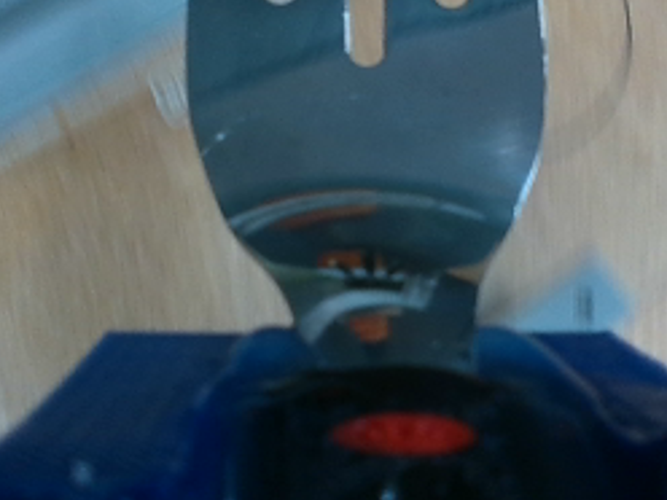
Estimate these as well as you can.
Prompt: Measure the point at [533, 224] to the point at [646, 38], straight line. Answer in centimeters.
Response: 10

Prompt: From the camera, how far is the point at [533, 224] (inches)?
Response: 13

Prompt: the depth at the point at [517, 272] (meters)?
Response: 0.33

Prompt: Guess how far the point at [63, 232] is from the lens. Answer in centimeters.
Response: 31

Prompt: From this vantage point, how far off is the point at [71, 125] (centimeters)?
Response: 32

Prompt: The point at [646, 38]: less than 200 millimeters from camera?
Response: nope

